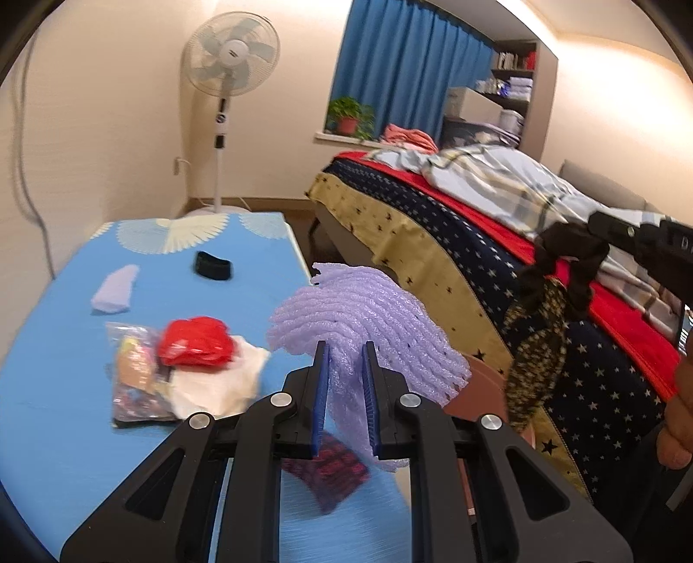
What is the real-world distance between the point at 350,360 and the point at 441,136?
2.735 meters

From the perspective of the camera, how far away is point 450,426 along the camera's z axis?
0.064 m

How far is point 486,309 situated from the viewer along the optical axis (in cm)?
36.5

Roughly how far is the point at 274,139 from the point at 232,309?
1.344m

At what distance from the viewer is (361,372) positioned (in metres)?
0.121

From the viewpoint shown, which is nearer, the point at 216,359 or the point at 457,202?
the point at 216,359

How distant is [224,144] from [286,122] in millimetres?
403

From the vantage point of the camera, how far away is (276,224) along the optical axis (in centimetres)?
53.5

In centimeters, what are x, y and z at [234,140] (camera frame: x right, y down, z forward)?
(-62.5, -78.9, 123.5)

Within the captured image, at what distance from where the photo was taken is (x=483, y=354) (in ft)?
1.204

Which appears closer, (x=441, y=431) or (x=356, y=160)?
(x=441, y=431)

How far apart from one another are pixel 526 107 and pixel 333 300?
2.855 meters

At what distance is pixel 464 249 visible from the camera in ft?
1.333

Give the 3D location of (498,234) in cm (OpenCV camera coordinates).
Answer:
(25.2, -8.2, 38.9)

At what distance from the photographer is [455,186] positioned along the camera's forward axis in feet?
1.795

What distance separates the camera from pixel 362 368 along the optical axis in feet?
0.371

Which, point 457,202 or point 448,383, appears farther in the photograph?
point 457,202
